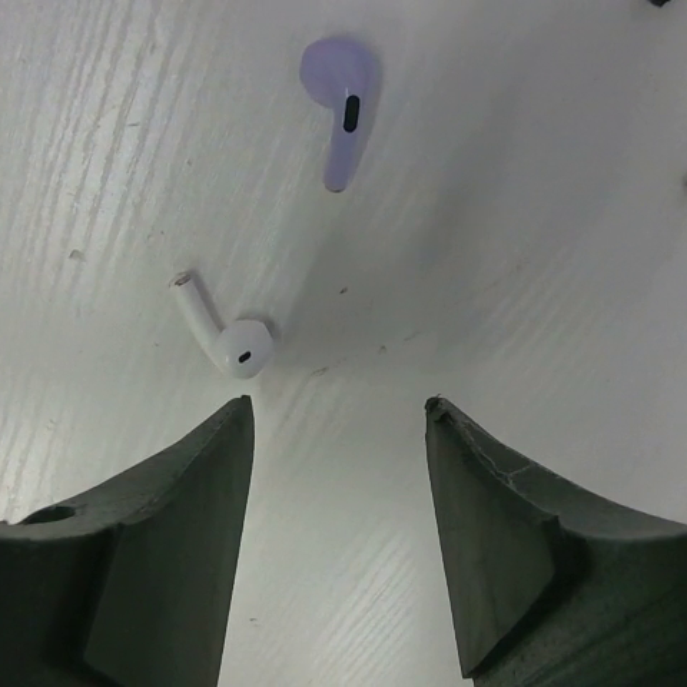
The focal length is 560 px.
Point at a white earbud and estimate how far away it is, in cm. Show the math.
Location: (232, 338)
Edges: (176, 300), (267, 364)
Apparent span = √((267 − 176)² + (364 − 300)²) = 111 px
True span ≈ 3.0 cm
Distance = focal length × true span ÷ apparent span = 560 × 3.0 ÷ 111 = 15.1 cm
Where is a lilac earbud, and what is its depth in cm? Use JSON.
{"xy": [339, 108], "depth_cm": 12.1}
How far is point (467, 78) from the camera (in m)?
0.130
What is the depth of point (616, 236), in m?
0.148
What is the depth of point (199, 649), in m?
0.092
